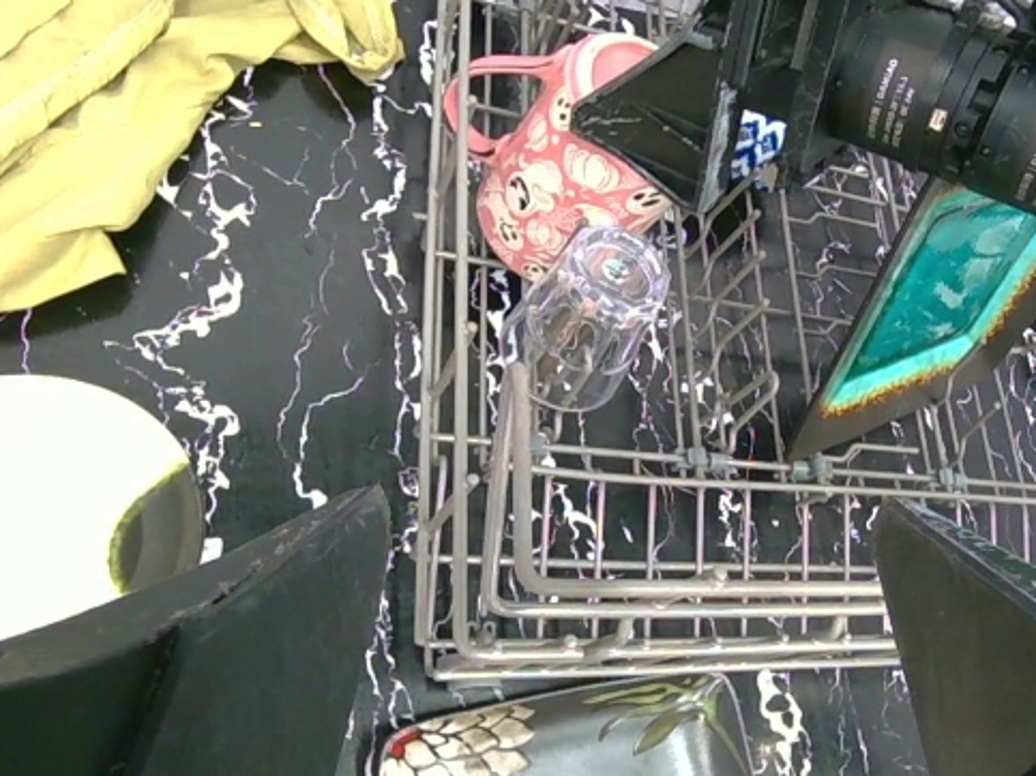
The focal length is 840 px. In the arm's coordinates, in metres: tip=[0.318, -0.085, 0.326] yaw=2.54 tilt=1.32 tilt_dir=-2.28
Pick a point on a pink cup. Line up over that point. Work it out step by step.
Pink cup: pixel (550, 185)
Going straight down, the gripper lands at: (397, 689)
Error right in the picture ≈ 0.026 m
Error up in the picture ≈ 0.223 m
Picture right, in the arm's axes = (cos(yaw), sin(yaw)) = (cos(2.54), sin(2.54)) = (-0.824, 0.566)
Picture up, in the arm's axes = (-sin(yaw), cos(yaw)) = (-0.566, -0.824)
Move = error right · picture right + error up · picture up = 0.026 · (-0.824, 0.566) + 0.223 · (-0.566, -0.824) = (-0.148, -0.169) m
Target = tip + move = (0.318, -0.085) + (-0.148, -0.169) = (0.170, -0.254) m
Distance to move = √((-0.148)² + (-0.169)²) = 0.225 m
Already lined up (within 0.02 m)? 0.225 ≥ 0.02, so no
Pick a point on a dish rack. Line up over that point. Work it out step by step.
Dish rack: pixel (646, 534)
Going straight down, the gripper lands at: (397, 689)
Error right in the picture ≈ 0.133 m
Error up in the picture ≈ 0.095 m
Picture right, in the arm's axes = (cos(yaw), sin(yaw)) = (cos(2.54), sin(2.54)) = (-0.824, 0.566)
Picture up, in the arm's axes = (-sin(yaw), cos(yaw)) = (-0.566, -0.824)
Move = error right · picture right + error up · picture up = 0.133 · (-0.824, 0.566) + 0.095 · (-0.566, -0.824) = (-0.163, -0.003) m
Target = tip + move = (0.318, -0.085) + (-0.163, -0.003) = (0.155, -0.088) m
Distance to move = √((-0.163)² + (-0.003)²) = 0.163 m
Already lined up (within 0.02 m)? 0.163 ≥ 0.02, so no
